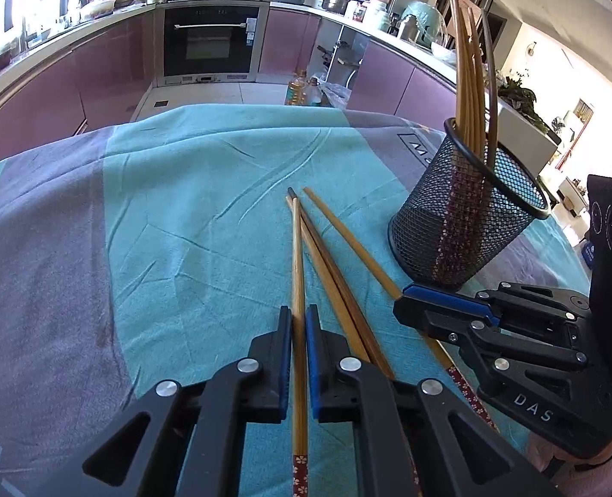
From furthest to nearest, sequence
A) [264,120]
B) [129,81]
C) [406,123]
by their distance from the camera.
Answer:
1. [129,81]
2. [406,123]
3. [264,120]

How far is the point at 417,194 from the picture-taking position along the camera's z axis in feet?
0.53

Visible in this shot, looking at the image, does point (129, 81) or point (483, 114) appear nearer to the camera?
point (483, 114)

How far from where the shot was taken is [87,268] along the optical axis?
0.12 m

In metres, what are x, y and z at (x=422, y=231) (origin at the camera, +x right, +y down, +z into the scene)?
(0.074, -0.011, 0.157)

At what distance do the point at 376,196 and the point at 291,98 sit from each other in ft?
5.49

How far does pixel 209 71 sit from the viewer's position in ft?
5.56

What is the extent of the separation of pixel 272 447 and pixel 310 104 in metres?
1.75

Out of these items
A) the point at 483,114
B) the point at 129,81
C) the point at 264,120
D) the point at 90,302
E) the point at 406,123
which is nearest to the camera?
the point at 90,302

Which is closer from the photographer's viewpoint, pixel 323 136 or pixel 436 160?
pixel 436 160

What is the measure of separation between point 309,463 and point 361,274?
0.372 ft

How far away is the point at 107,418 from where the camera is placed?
3.07 inches

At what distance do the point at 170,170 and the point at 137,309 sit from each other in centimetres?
10.5

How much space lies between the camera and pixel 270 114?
0.771 ft

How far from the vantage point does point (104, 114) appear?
80.4 centimetres

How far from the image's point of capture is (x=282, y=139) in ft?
0.72

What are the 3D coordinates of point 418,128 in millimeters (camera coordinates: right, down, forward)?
(158, -166, 316)

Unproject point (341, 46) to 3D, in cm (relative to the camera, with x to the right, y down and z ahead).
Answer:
(22.4, -121.1, 124.0)

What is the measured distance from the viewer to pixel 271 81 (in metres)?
1.94

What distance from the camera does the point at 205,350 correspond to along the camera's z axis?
115 millimetres

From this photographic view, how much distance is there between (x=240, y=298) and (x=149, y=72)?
2.22 m

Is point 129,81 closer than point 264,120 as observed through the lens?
No

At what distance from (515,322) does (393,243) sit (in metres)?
0.10
